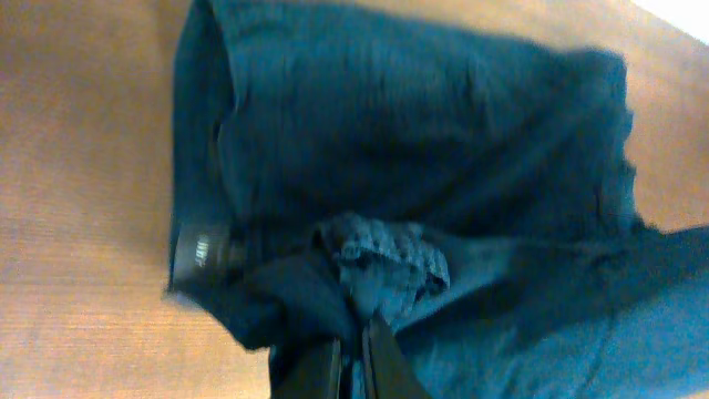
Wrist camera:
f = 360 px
the camera and point (3, 176) less than 10 centimetres apart?
Answer: no
I want to know how far point (462, 79) is from the camera. Tell me briefly.
Answer: The camera is separated from point (462, 79) by 32.5 centimetres.
Does point (681, 47) sit beyond the 120 centimetres mark from the camera?
Answer: no
By how much does the camera's distance to point (399, 95) exceed its distance to point (113, 330)? Tell me briefly.
Answer: Point (399, 95) is farther from the camera than point (113, 330) by 9.8 centimetres.
Range to point (54, 36)? Tell me briefly.
Answer: From the lens, point (54, 36) is about 20.3 centimetres away.
